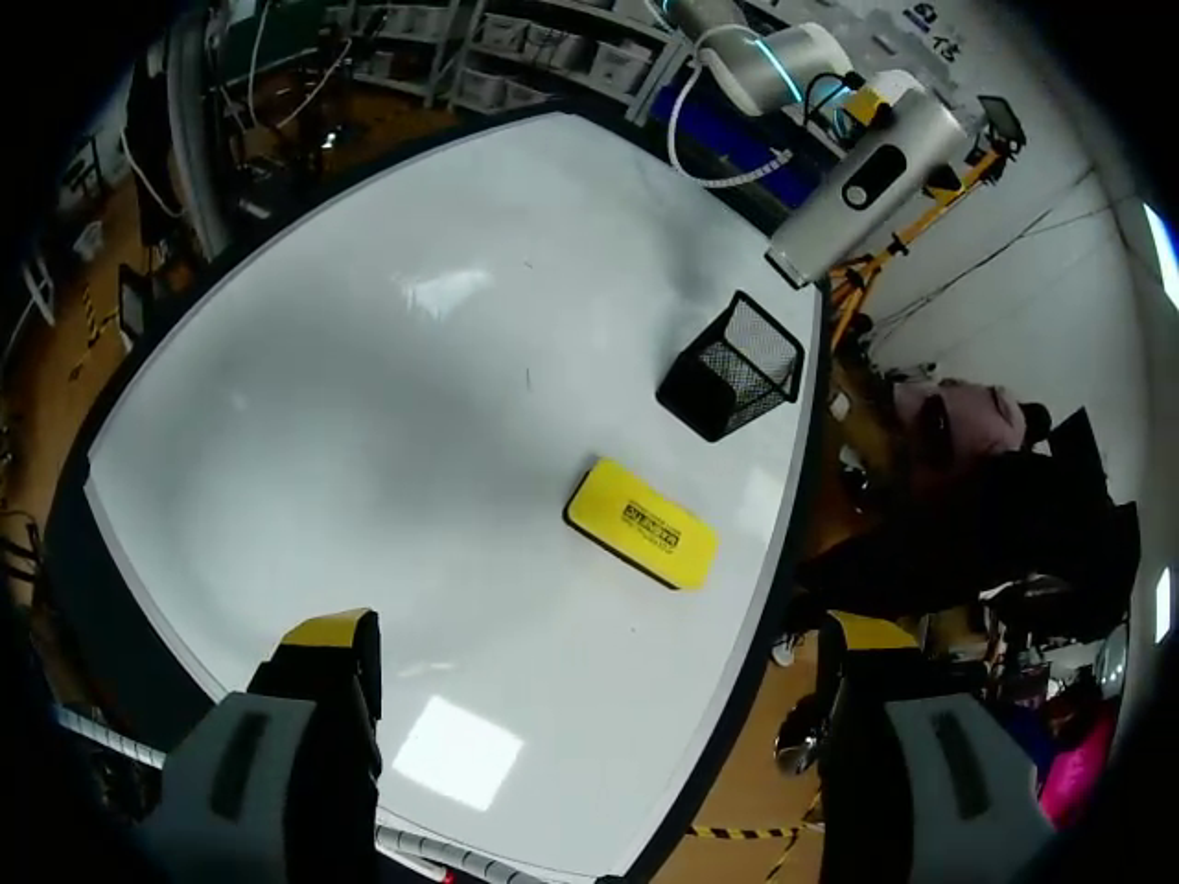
A grasp on the yellow eraser near column 612, row 507 requires a jaw opening of about five centimetres.
